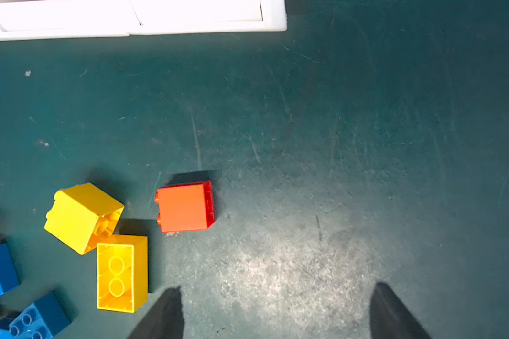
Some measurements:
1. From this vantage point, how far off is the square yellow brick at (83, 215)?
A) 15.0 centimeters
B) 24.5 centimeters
B
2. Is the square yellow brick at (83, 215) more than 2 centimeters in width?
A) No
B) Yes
B
